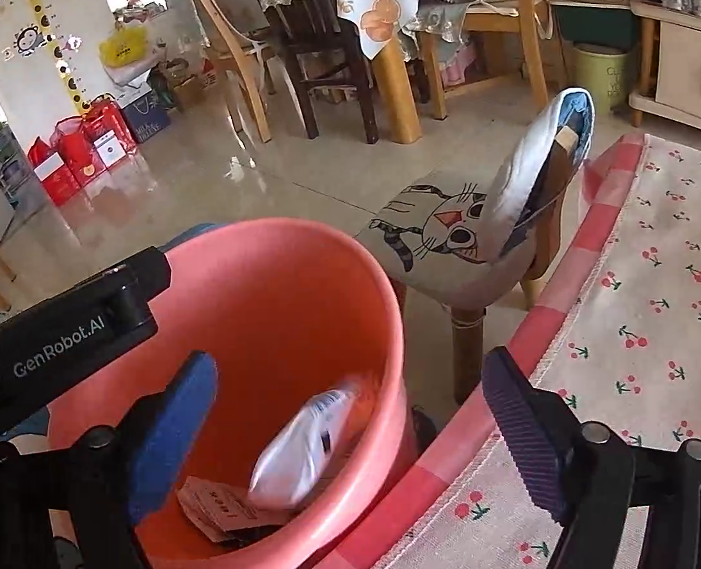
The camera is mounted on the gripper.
I want to know how far the point at column 86, row 117 is from the camera. Roughly is fine.

2.2 m

I'd like the distance from the camera to the tiled floor seen at column 235, row 186. Roughly is fine.

1.5 m

Could you figure out which of the point at column 365, row 213 and the pink bin seen at column 383, row 314 is farther away?

the point at column 365, row 213

Depth of the point at column 89, row 218 from the viewer? Roughly is fine.

1.8 m

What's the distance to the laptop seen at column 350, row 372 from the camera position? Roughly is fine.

This image doesn't seem to have a laptop in it.

